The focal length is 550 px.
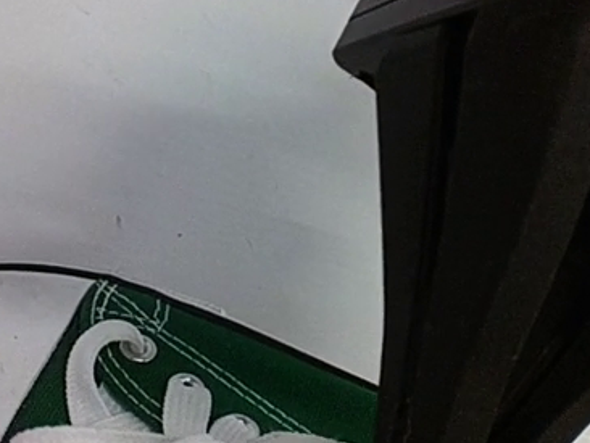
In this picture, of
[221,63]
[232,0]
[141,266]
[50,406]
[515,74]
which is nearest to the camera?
[515,74]

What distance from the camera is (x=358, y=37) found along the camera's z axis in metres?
0.099

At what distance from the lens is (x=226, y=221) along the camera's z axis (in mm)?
209

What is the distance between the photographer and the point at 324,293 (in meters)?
0.195

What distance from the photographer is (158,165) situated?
0.724 feet

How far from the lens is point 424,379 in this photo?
0.070 metres

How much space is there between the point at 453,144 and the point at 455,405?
0.035m

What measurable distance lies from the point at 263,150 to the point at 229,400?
0.410 feet

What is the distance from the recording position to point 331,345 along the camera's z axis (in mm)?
184

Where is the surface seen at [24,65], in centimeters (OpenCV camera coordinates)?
(-13.8, -7.7, 24.8)

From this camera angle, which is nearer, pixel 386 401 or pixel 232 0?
pixel 386 401

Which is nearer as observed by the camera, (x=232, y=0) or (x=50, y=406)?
(x=50, y=406)

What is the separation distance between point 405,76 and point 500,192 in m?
0.028

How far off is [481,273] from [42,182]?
193mm

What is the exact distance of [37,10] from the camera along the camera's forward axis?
276mm

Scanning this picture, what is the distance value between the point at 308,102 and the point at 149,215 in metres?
0.094

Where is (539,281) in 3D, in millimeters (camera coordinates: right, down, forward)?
(30, 8, 62)

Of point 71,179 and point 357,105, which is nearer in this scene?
point 71,179

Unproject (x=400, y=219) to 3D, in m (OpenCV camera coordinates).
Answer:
(0.015, 0.000, 0.079)

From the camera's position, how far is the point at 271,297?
193mm

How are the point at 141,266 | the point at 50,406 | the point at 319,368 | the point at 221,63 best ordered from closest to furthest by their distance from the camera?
the point at 50,406 → the point at 319,368 → the point at 141,266 → the point at 221,63

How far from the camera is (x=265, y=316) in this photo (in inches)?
7.40
